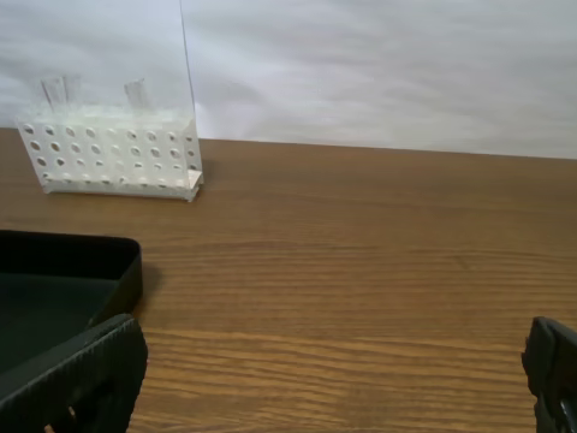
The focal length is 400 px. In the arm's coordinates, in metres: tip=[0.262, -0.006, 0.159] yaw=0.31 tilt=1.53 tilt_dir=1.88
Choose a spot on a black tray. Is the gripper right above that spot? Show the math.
Black tray: at (40, 283)
Spot straight below the gripper: below the picture
Offset right in the picture ≈ -0.250 m
Offset up in the picture ≈ 0.188 m
Picture right, in the arm's axes = (cos(yaw), sin(yaw)) = (cos(0.31), sin(0.31)) = (0.952, 0.305)
Picture up, in the arm's axes = (-sin(yaw), cos(yaw)) = (-0.305, 0.952)
Move = offset right × picture right + offset up × picture up = -0.250 × (0.952, 0.305) + 0.188 × (-0.305, 0.952) = (-0.295, 0.103) m
New position = tip + move = (0.262, -0.006) + (-0.295, 0.103) = (-0.033, 0.097) m
Length of the move = √((-0.295)² + 0.103²) = 0.312 m
Lined up (within 0.02 m)? 0.312 ≥ 0.02, so no
